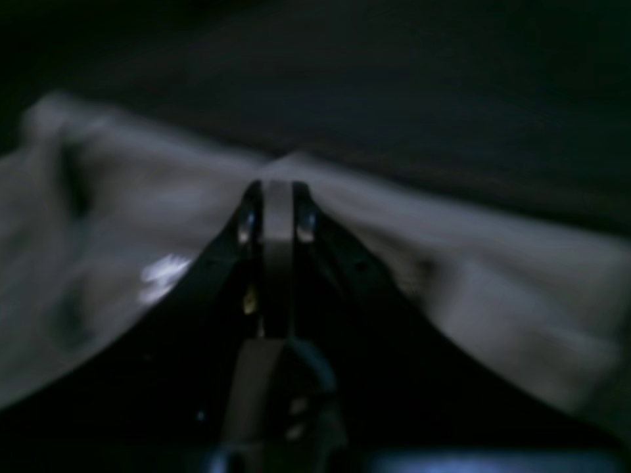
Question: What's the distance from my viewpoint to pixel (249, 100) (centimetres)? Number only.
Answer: 14.8

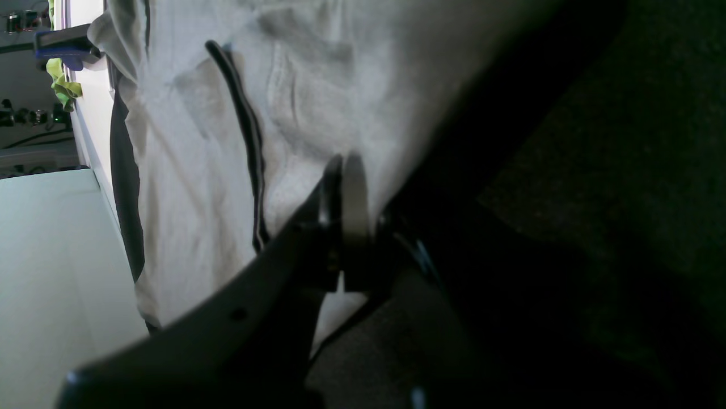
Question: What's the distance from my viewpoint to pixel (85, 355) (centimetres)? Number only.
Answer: 64.0

